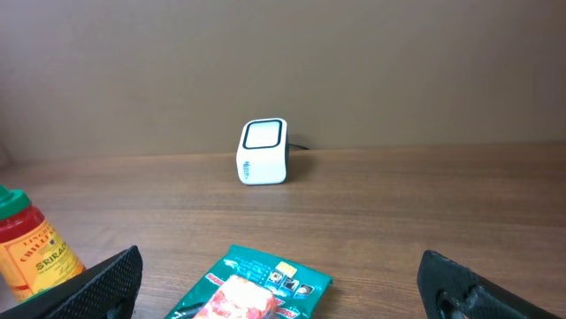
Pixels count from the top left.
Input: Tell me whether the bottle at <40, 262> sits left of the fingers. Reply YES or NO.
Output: YES
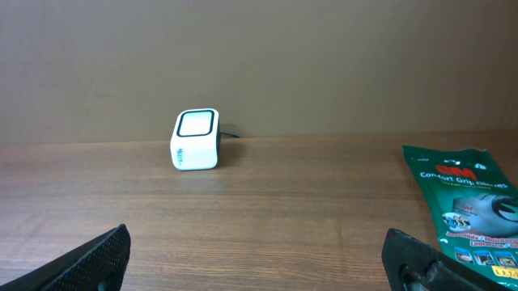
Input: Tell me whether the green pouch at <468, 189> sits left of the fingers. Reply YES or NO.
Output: NO
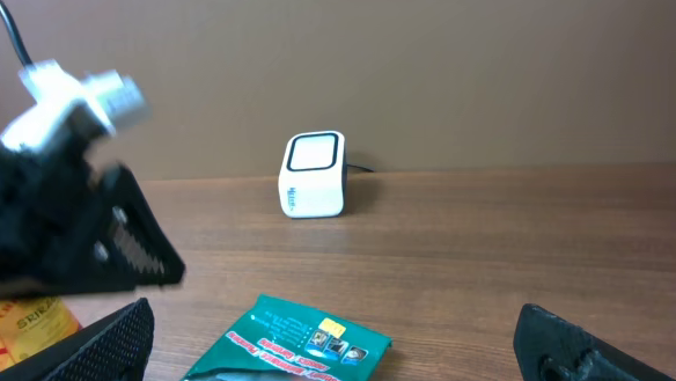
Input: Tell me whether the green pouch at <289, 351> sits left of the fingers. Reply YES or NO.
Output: YES
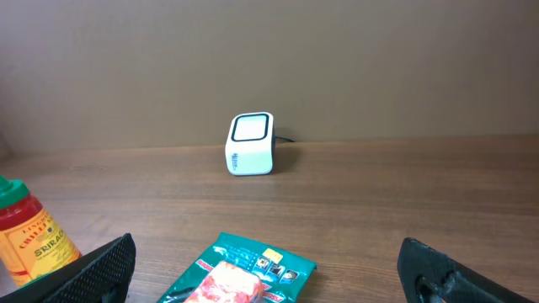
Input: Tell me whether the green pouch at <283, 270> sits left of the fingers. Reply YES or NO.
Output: NO
